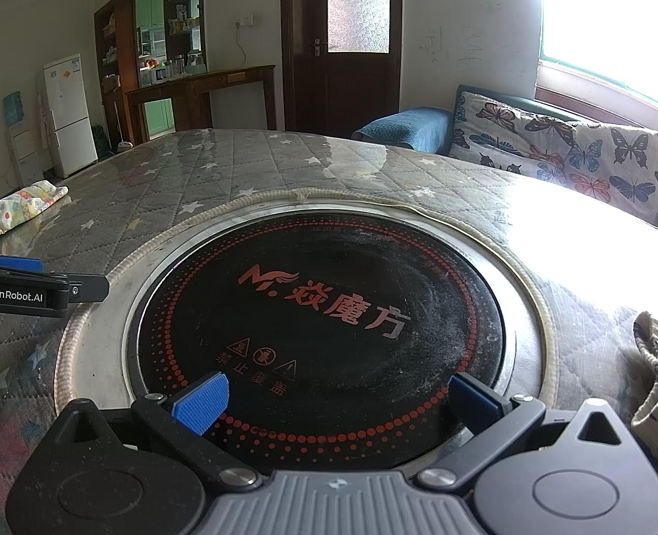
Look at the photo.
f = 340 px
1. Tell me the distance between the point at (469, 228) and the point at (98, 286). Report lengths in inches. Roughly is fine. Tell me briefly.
Roughly 11 inches in a straight line.
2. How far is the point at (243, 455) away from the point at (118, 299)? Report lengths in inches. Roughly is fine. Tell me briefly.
Approximately 6 inches.
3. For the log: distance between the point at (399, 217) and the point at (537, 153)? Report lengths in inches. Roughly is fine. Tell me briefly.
Somewhere around 56 inches.
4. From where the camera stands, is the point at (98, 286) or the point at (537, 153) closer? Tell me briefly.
The point at (98, 286), it seems.
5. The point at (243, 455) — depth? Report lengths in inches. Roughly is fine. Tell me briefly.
Looks like 5 inches.
